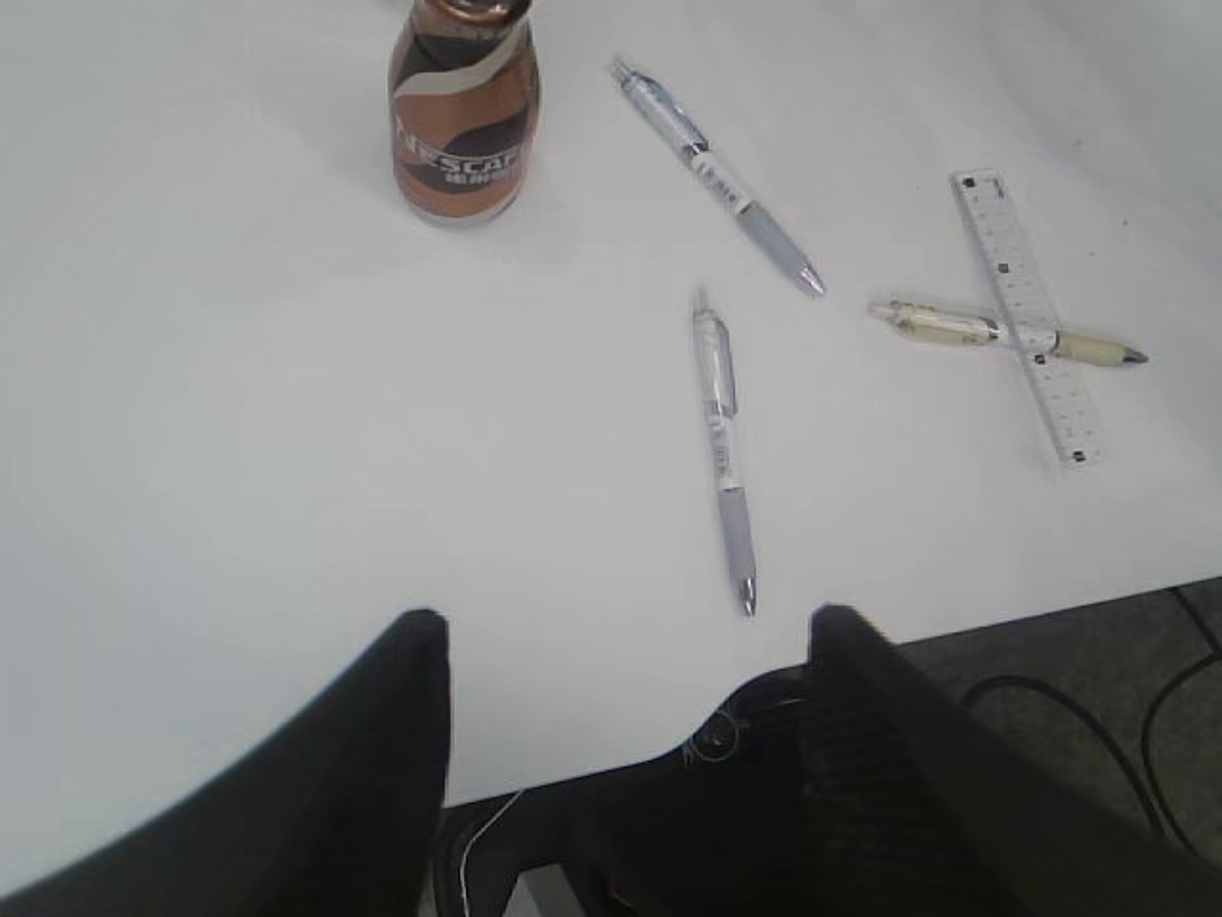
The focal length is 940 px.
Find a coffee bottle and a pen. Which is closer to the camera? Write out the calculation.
Coffee bottle: at (464, 67), depth ≈ 31.5 cm
Pen: at (655, 104), depth ≈ 44.8 cm
Compare the depths: 31.5 < 44.8
Closer to the camera: coffee bottle
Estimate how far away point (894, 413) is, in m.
0.447
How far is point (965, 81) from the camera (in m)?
0.498
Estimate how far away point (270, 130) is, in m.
0.413
